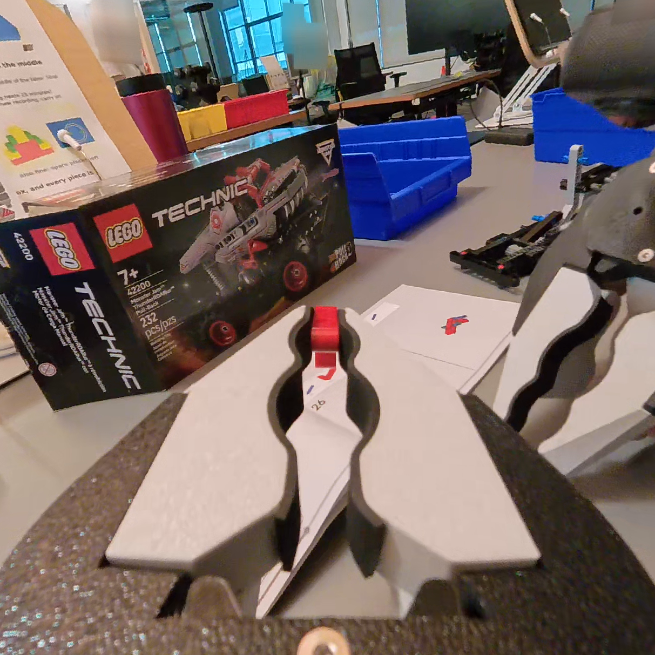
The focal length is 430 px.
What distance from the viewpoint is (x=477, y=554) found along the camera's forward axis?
0.063 metres

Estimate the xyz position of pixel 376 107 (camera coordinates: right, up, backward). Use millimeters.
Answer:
(377, 1695, -3520)

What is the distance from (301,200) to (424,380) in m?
0.339

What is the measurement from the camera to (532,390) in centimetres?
20.6

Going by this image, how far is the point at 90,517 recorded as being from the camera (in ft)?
0.222

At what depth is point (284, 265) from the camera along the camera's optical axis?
40.6cm

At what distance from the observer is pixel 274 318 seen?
0.410m

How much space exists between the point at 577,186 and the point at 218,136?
1.831 metres

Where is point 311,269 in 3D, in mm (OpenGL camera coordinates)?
(-17, 56, -439)

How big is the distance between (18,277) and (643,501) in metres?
0.371

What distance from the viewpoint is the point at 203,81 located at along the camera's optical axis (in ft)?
7.723

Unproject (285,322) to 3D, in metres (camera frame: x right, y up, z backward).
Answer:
(-0.012, 0.001, -0.124)

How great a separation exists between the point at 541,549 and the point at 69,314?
0.317 metres

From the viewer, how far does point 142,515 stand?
6.8 centimetres

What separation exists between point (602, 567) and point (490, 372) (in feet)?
0.767

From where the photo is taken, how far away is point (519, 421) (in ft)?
0.688

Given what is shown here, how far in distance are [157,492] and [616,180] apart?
22.9 centimetres

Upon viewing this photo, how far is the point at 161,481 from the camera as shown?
0.074 metres
